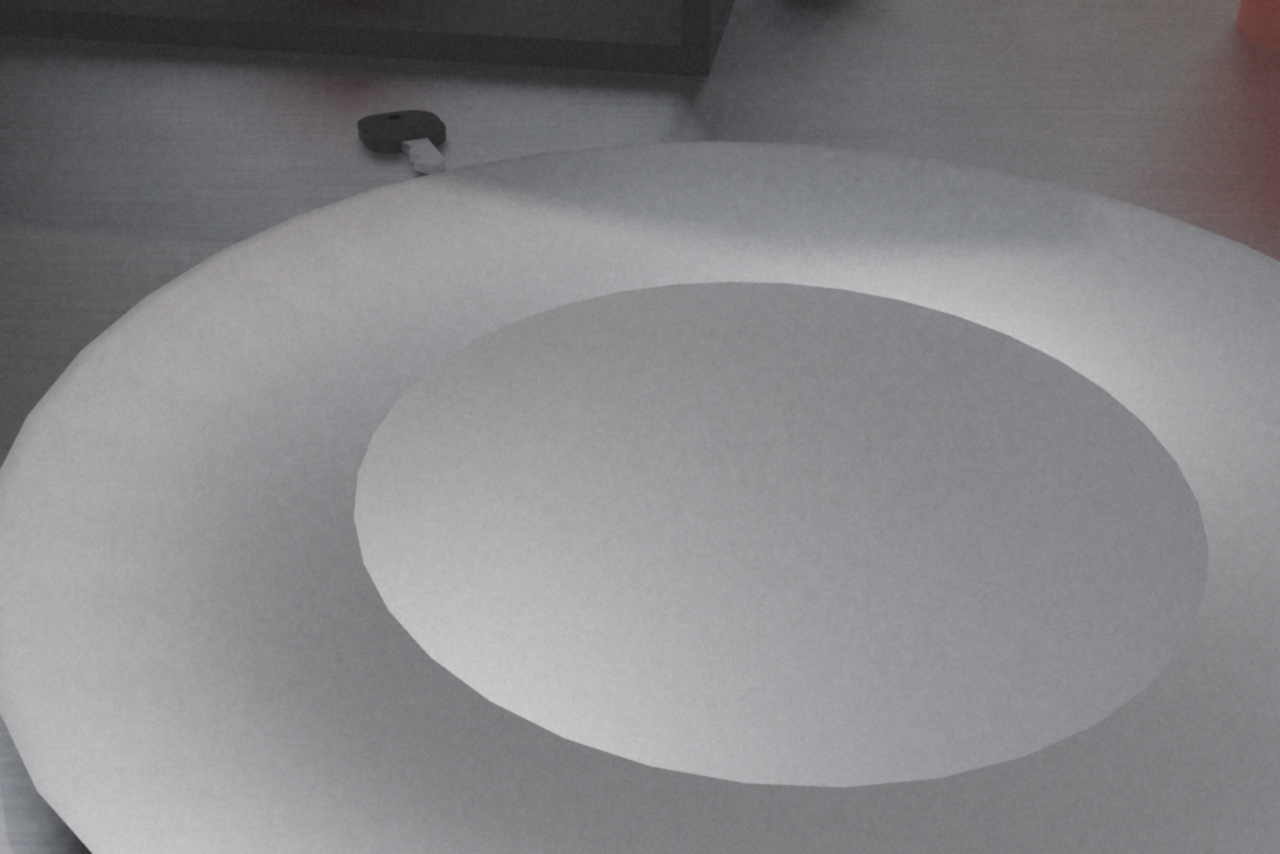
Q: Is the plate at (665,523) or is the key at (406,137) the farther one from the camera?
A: the key
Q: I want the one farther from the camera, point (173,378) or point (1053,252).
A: point (1053,252)
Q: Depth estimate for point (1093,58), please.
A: roughly 43.3 cm
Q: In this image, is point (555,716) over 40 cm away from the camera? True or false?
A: false
